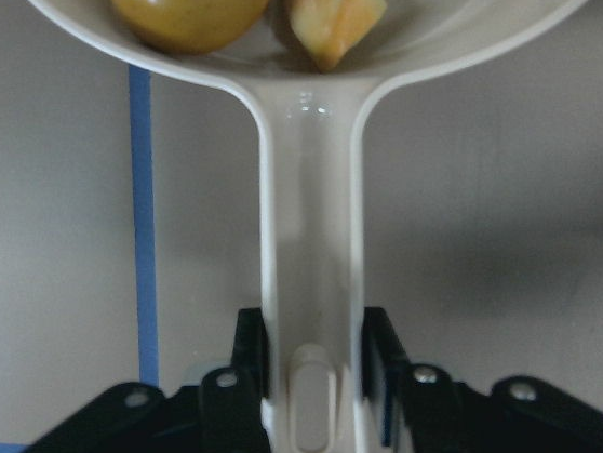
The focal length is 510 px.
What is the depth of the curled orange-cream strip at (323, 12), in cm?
18.9
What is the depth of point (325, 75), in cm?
18.2
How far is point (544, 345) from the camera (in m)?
0.24
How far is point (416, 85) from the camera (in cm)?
22.7
